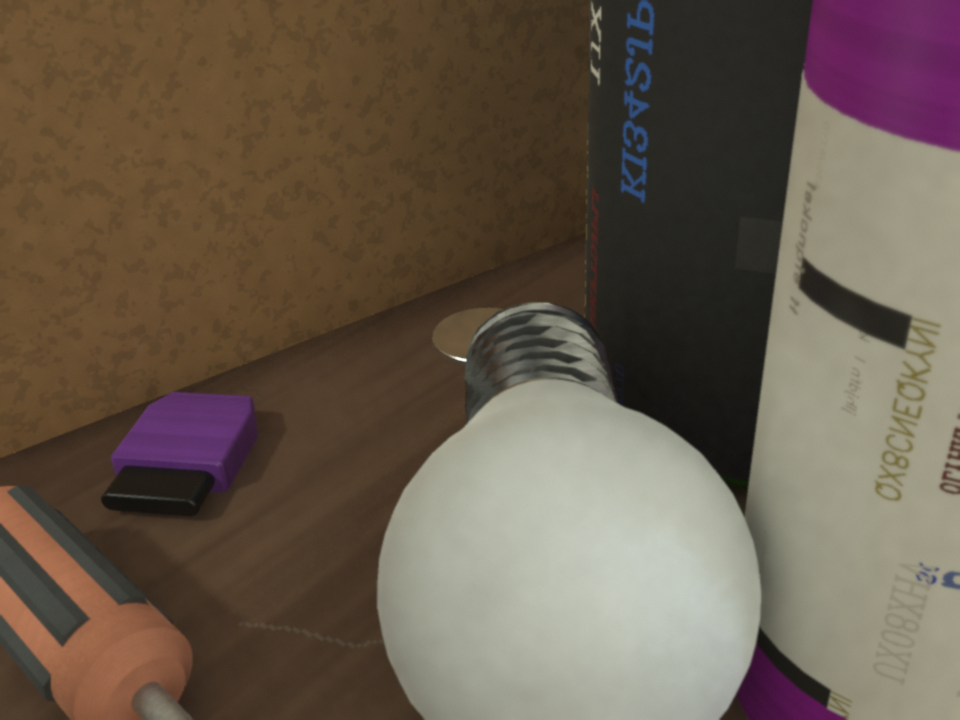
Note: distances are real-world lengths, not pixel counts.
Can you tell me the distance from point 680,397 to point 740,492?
23 millimetres

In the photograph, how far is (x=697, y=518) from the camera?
11.9cm

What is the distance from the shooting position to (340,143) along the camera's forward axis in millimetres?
225

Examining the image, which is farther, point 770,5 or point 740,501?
point 740,501

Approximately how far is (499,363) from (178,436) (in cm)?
7.2

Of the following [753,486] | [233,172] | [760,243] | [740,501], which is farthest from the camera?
[233,172]

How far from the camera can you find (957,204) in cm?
9.1

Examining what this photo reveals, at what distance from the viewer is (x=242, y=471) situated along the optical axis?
0.658 feet

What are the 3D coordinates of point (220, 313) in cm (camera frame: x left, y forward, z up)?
(5.8, 22.5, 1.0)

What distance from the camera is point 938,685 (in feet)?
0.391

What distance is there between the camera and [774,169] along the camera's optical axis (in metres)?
0.152

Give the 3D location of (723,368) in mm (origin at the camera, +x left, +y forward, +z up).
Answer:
(-42, 174, -1)

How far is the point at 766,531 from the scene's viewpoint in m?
0.131

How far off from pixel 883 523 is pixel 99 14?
0.157 metres

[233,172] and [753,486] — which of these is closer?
[753,486]

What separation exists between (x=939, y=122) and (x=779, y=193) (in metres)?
0.065

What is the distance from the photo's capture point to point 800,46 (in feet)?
0.466

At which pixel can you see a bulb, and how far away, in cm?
(564, 549), 11.3 cm
